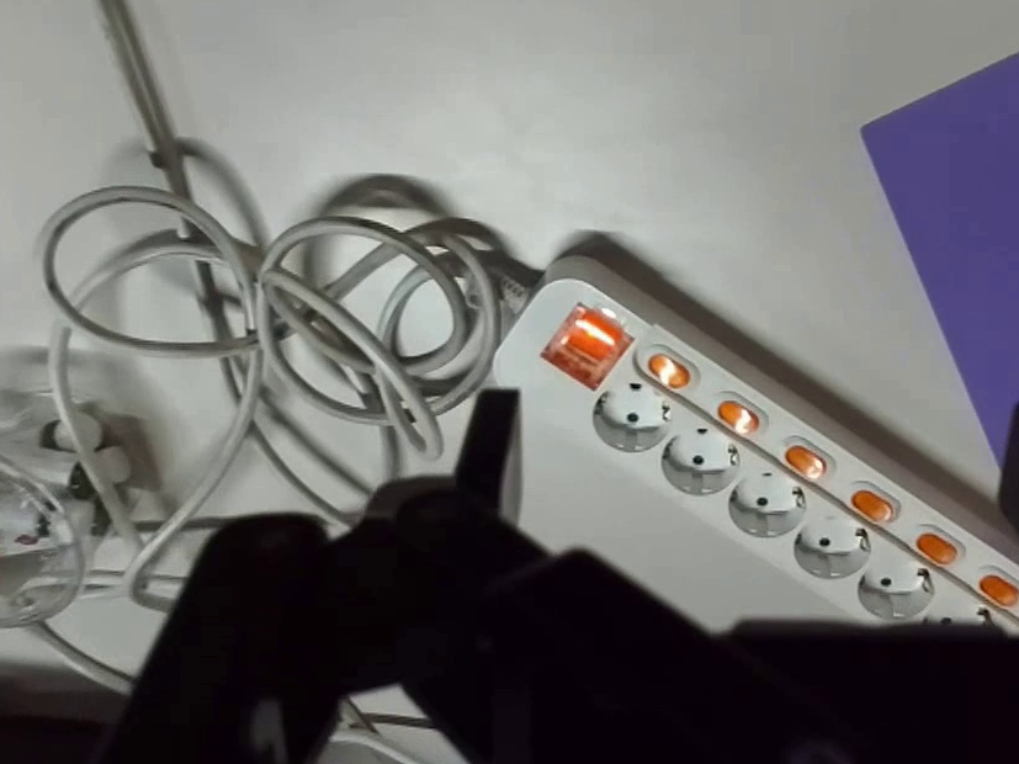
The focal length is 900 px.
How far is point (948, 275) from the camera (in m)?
0.448
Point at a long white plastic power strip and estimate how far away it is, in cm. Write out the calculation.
Location: (695, 423)
Edges: (732, 542), (816, 409)
Apparent size = √((816 - 732)² + (542 - 409)²) = 157 px
Real size ≈ 8.5 cm
Depth = focal length × real size / apparent size = 900 × 8.5 / 157 = 48.7 cm
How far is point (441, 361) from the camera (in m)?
0.487
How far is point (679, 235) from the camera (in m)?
0.455
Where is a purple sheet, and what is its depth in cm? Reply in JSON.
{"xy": [1007, 155], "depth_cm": 42.2}
